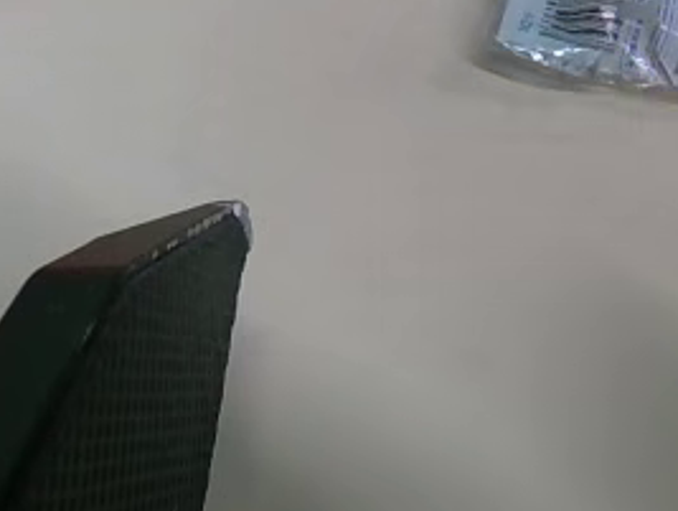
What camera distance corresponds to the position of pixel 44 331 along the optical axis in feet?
0.24

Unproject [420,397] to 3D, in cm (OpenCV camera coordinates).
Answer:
(1.2, 2.0, 14.2)

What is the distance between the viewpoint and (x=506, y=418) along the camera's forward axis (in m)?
0.14

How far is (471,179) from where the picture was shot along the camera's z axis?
0.17 meters

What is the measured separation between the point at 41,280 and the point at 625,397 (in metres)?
0.09

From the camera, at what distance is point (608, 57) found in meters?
0.18

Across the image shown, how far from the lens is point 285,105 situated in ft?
0.57

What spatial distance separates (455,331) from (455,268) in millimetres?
11

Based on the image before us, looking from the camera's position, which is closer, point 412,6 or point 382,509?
point 382,509

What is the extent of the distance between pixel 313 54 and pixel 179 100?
0.03 metres

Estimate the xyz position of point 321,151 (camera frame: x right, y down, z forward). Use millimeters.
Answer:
(-3, -17, 168)

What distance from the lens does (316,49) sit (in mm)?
182

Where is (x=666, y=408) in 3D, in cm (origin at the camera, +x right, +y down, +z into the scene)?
(4.6, 2.2, 13.9)

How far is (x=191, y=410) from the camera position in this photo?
0.09 m

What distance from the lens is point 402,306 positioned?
0.15m

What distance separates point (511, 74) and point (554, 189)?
0.090 ft

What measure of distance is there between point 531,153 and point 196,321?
0.298ft

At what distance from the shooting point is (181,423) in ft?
0.29

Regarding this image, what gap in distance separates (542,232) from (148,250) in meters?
0.09
